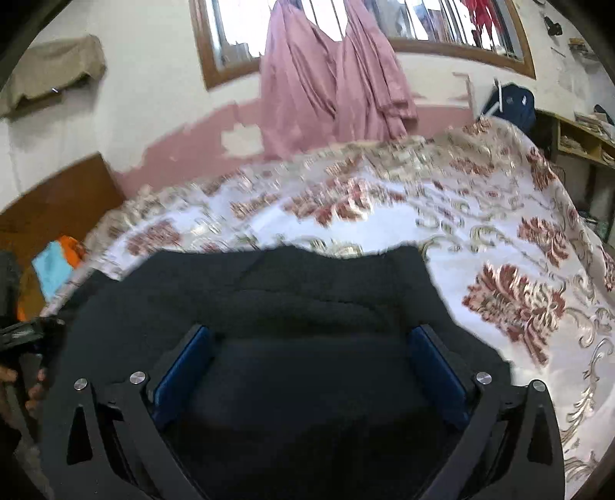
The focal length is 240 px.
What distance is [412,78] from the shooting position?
729 millimetres

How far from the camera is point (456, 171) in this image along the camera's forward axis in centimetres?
56.2

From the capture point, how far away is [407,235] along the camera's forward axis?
10.01 inches

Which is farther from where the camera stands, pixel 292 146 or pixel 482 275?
pixel 292 146

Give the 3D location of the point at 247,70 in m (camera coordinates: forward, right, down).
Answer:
(0.791, -0.290, -0.854)

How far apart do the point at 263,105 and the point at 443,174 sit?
794mm

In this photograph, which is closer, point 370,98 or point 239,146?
point 370,98

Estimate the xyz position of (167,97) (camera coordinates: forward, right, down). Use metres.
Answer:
(0.851, -0.753, -0.847)

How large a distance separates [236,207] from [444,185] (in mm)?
497

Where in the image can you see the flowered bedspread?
(519, 239)

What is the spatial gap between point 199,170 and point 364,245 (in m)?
1.167

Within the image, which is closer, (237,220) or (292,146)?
(237,220)

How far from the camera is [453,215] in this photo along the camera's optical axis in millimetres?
322

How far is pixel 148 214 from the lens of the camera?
32.71 inches

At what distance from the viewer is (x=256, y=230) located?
14.49 inches

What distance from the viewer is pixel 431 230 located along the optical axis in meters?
0.266

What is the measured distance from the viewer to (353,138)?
88.1 centimetres

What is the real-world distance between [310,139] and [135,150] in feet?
3.518
